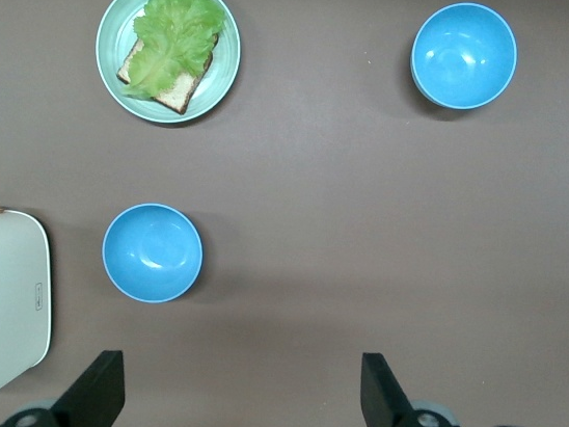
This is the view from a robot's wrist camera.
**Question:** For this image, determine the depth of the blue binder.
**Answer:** No blue binder in view

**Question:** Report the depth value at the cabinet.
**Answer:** Can't see any cabinet

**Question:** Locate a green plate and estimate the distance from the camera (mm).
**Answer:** 109,71, 550 millimeters

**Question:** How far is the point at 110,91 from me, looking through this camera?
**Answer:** 545 millimeters

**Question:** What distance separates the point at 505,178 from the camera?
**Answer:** 585 millimeters

